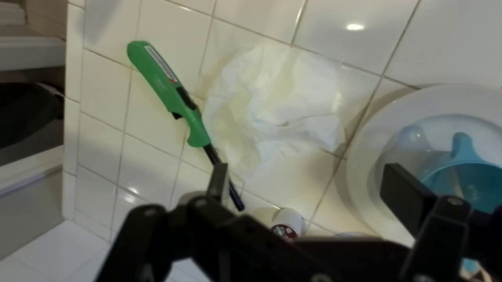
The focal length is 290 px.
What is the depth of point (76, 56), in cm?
46.9
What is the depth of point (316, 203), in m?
0.407
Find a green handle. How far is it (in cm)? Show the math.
Position in the image: (145, 58)
Opposite edges: (135, 41), (206, 145)
Span in pixels = sqrt((206 - 135)^2 + (145 - 41)^2) = 126 px
Real span ≈ 17.4 cm
Distance from the camera = focal length * real span / span in pixels = 290 * 17.4 / 126 = 40.0 cm
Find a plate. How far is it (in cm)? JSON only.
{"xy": [457, 108], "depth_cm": 30.2}
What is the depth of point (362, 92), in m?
0.341
